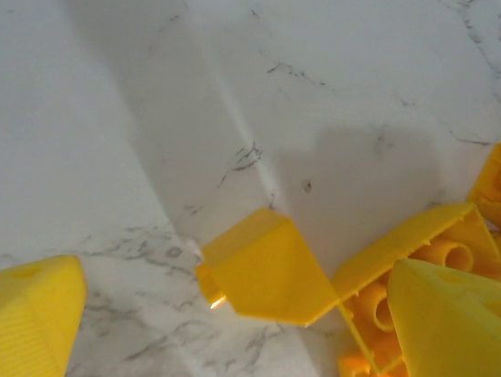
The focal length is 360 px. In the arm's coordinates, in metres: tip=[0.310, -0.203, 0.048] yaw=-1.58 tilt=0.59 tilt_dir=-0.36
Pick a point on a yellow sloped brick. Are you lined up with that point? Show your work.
Yellow sloped brick: pixel (261, 266)
Spot straight below the gripper: (230, 267)
Gap right in the picture ≈ 0.009 m
Gap up in the picture ≈ 0.000 m
Picture right, in the arm's axes = (cos(yaw), sin(yaw)) = (cos(-1.58), sin(-1.58)) = (-0.009, -1.000)
Picture up, in the arm's axes = (-sin(yaw), cos(yaw)) = (1.000, -0.009)
Move = gap right × picture right + gap up × picture up = 0.009 × (-0.009, -1.000) + 0.000 × (1.000, -0.009) = (0.000, -0.009) m
Goal = tip + move = (0.310, -0.203) + (0.000, -0.009) = (0.310, -0.212) m
Distance to move = √(0.000² + (-0.009)²) = 0.009 m
Lined up (within 0.02 m)? 0.009 < 0.02, so yes
